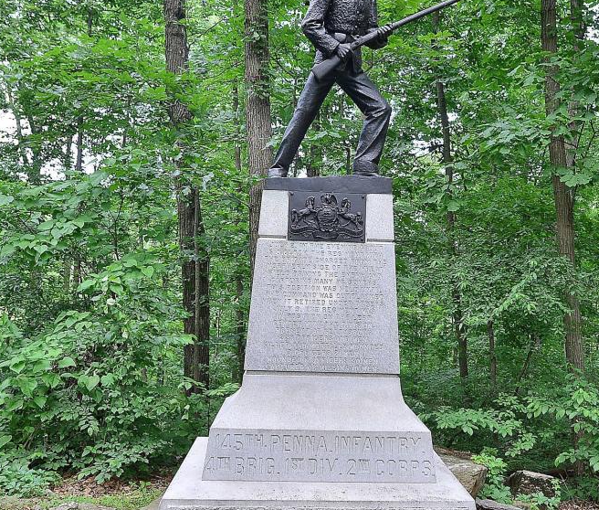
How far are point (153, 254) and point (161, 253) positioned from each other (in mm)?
1565

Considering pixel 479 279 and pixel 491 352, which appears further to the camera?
pixel 491 352

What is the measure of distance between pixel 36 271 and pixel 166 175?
86.3 inches

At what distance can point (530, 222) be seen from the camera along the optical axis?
753cm

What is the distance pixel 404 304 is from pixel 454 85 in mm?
3610

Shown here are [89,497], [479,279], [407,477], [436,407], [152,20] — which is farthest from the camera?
[152,20]

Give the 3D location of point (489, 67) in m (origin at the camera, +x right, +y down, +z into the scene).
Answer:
(2.56, -2.52, 7.42)

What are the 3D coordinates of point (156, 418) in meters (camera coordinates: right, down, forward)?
(-1.69, 1.94, 6.85)

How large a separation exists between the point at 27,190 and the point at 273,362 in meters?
3.88

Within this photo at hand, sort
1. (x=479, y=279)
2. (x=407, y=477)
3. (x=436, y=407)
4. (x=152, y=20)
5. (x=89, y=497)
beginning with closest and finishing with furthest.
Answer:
1. (x=407, y=477)
2. (x=89, y=497)
3. (x=479, y=279)
4. (x=436, y=407)
5. (x=152, y=20)

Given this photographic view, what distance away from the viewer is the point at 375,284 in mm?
4419

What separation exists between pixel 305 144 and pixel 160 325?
3442mm

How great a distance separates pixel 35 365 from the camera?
5860mm

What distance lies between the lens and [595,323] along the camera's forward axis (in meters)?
9.58

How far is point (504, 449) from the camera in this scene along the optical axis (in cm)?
772

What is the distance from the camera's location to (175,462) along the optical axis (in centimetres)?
684

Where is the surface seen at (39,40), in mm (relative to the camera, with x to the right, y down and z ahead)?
(-4498, -3723, 9960)

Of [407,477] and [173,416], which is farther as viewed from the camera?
[173,416]

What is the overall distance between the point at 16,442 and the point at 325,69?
5203mm

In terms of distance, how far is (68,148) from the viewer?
9.95 m

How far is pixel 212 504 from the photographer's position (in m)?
3.53

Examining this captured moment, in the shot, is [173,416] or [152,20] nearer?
[173,416]

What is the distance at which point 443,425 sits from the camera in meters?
6.42
